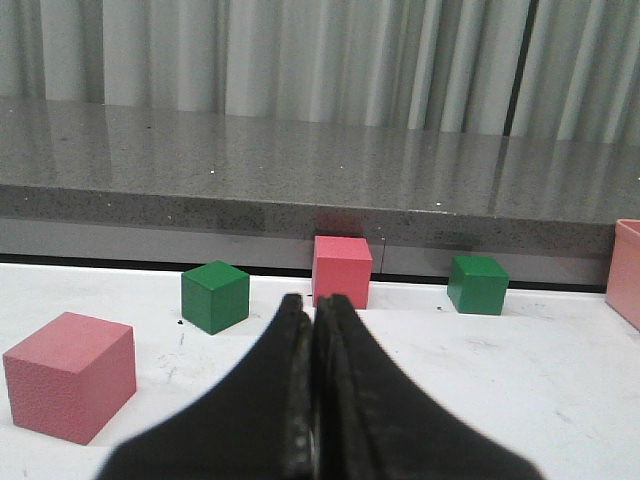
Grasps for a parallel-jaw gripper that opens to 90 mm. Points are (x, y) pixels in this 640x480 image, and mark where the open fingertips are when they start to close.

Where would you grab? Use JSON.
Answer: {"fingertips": [[174, 295], [258, 305]]}

